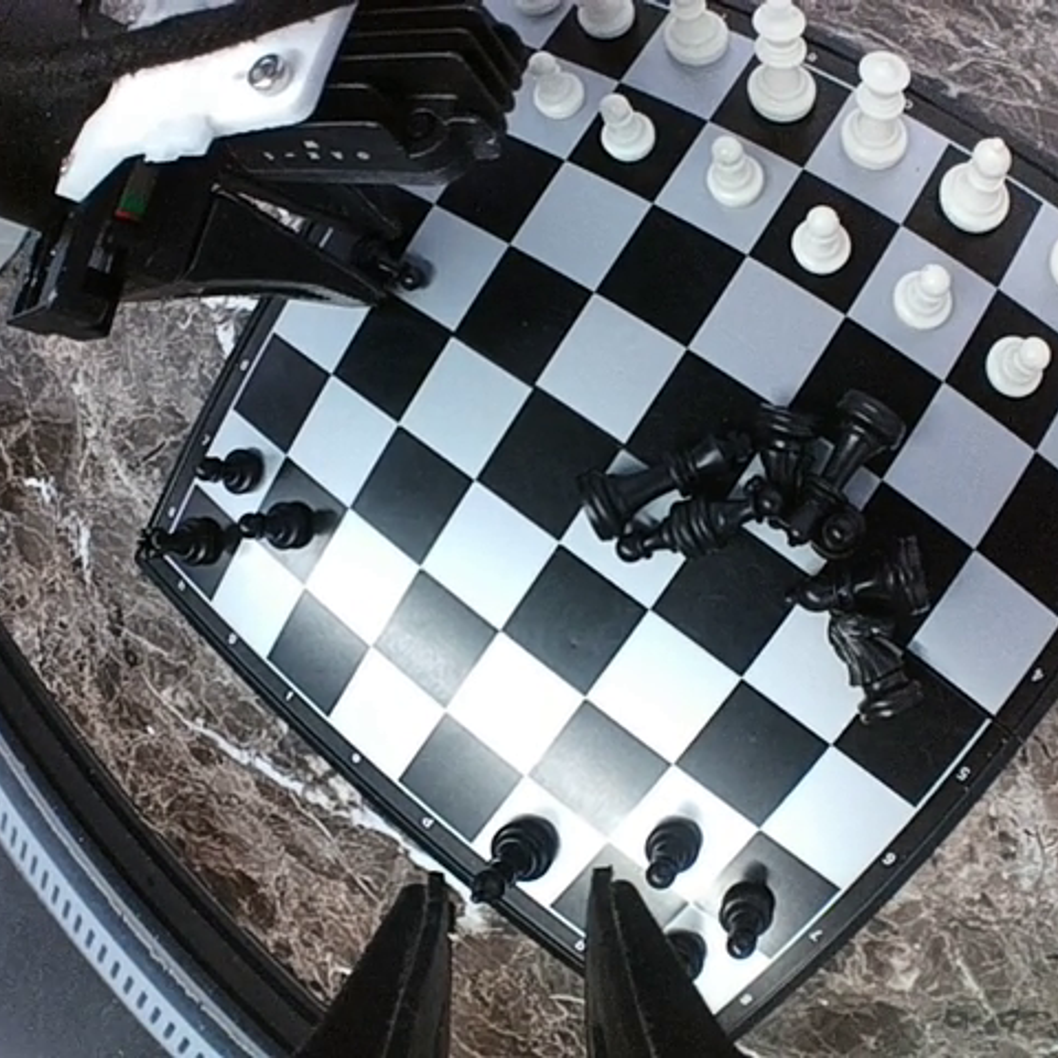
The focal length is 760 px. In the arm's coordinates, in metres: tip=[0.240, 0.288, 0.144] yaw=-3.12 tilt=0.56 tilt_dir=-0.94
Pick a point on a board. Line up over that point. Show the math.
Board: pixel (470, 651)
Spot straight below the gripper: (661, 718)
Error right in the picture ≈ -0.057 m
Error up in the picture ≈ 0.017 m
Picture right, in the arm's axes = (cos(yaw), sin(yaw)) = (cos(-3.12), sin(-3.12)) = (-1.000, -0.022)
Picture up, in the arm's axes = (-sin(yaw), cos(yaw)) = (0.022, -1.000)
Move = error right * picture right + error up * picture up = -0.057 * (-1.000, -0.022) + 0.017 * (0.022, -1.000) = (0.057, -0.016) m
New position = tip + move = (0.240, 0.288) + (0.057, -0.016) = (0.297, 0.272) m
Length of the move = sqrt(0.057^2 + (-0.016)^2) = 0.059 m
Lined up before the move (within 0.02 m)? 0.059 >= 0.02, so no
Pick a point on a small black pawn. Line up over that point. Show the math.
Small black pawn: pixel (675, 843)
Spot straight below the gripper: (661, 718)
Error right in the picture ≈ 0.006 m
Error up in the picture ≈ -0.035 m
Picture right, in the arm's axes = (cos(yaw), sin(yaw)) = (cos(-3.12), sin(-3.12)) = (-1.000, -0.022)
Picture up, in the arm's axes = (-sin(yaw), cos(yaw)) = (0.022, -1.000)
Move = error right * picture right + error up * picture up = 0.006 * (-1.000, -0.022) + (-0.035) * (0.022, -1.000) = (-0.007, 0.035) m
New position = tip + move = (0.240, 0.288) + (-0.007, 0.035) = (0.233, 0.323) m
Length of the move = sqrt((-0.007)^2 + 0.035^2) = 0.036 m
Lined up before the move (within 0.02 m)? 0.036 >= 0.02, so no
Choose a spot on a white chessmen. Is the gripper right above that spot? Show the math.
White chessmen: pixel (973, 192)
Spot straight below the gripper: (661, 718)
Error right in the picture ≈ 0.090 m
Error up in the picture ≈ 0.139 m
Picture right, in the arm's axes = (cos(yaw), sin(yaw)) = (cos(-3.12), sin(-3.12)) = (-1.000, -0.022)
Picture up, in the arm's axes = (-sin(yaw), cos(yaw)) = (0.022, -1.000)
Move = error right * picture right + error up * picture up = 0.090 * (-1.000, -0.022) + 0.139 * (0.022, -1.000) = (-0.087, -0.141) m
New position = tip + move = (0.240, 0.288) + (-0.087, -0.141) = (0.153, 0.147) m
Length of the move = sqrt((-0.087)^2 + (-0.141)^2) = 0.166 m
Lined up (within 0.02 m)? 0.166 >= 0.02, so no
